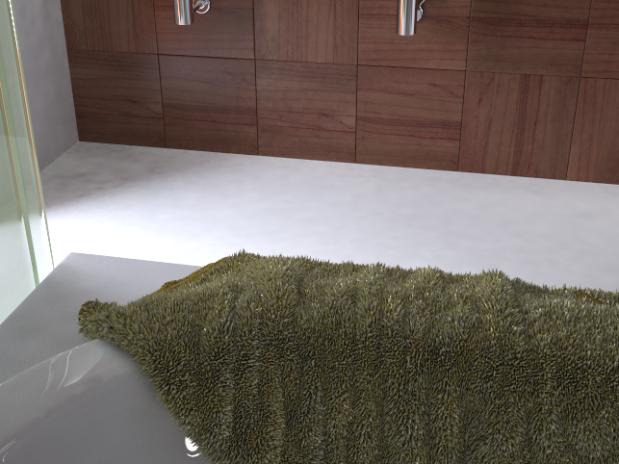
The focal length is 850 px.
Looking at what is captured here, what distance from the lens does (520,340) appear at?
3.10 feet

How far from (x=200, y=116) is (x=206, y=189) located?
0.32 m

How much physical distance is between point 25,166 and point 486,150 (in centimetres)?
171

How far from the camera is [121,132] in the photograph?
281 centimetres

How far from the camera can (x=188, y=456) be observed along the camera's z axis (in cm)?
100

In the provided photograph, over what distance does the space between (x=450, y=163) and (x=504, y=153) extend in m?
0.16

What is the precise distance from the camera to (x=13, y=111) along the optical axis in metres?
1.08

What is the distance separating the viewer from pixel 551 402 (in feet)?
3.05

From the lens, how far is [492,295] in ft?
3.33

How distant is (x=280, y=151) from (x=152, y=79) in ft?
1.53

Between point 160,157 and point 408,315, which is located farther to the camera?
point 160,157

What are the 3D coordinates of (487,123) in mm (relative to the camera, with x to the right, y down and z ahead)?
(525, -320, 2526)

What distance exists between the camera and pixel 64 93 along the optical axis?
8.94ft

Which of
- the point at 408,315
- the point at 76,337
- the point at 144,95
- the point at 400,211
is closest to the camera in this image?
the point at 408,315

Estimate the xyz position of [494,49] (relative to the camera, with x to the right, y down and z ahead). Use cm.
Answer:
(52, -52, 242)

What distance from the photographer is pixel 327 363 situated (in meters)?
0.96

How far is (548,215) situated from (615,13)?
569 millimetres

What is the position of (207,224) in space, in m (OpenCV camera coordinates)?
(-0.28, -0.02, 2.31)

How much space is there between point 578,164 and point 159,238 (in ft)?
4.06

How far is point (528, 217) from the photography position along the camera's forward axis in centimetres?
235

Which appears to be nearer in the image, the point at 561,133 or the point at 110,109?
the point at 561,133

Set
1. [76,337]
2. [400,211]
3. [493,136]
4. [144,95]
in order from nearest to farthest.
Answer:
[76,337] → [400,211] → [493,136] → [144,95]
